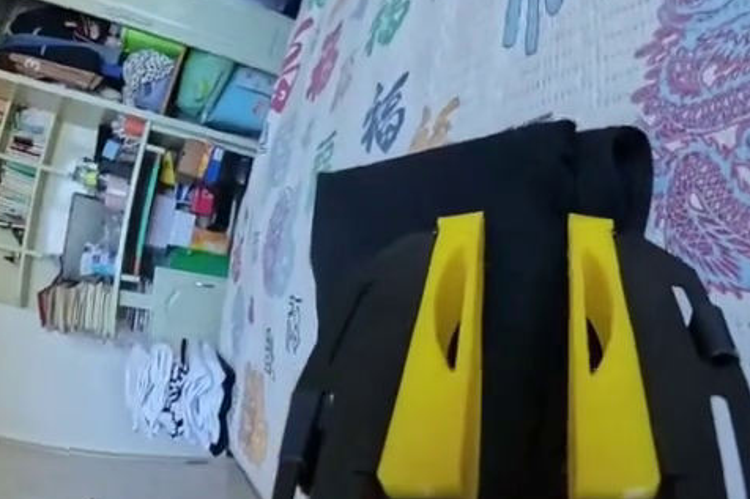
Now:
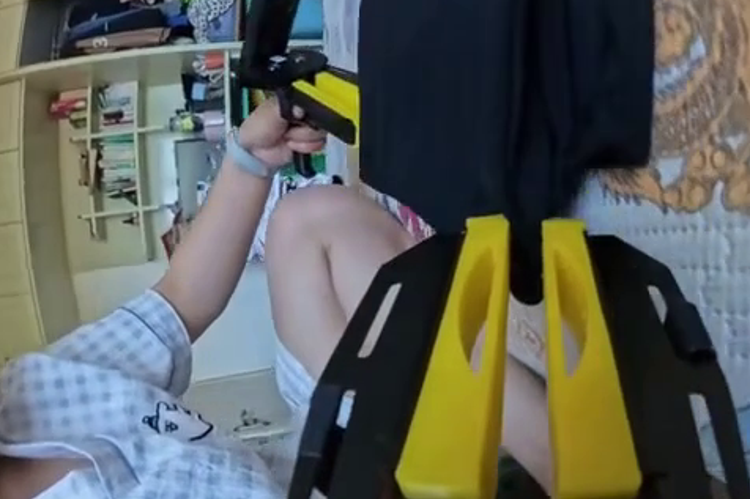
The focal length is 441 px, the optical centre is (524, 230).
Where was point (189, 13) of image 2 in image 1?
[125, 67]
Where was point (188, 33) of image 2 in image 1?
[117, 88]
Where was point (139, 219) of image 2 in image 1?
[19, 261]
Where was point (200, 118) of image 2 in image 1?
[105, 180]
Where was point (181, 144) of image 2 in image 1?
[80, 198]
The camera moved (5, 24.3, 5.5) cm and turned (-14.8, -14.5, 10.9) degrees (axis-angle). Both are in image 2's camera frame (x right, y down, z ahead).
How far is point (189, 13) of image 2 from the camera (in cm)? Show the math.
Match in image 1: (125, 67)
Lens distortion: too large to triangulate
Depth by eye: about 179.3 cm
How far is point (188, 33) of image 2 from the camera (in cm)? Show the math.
Match in image 1: (117, 88)
Lens distortion: too large to triangulate
Depth by eye: about 183.8 cm
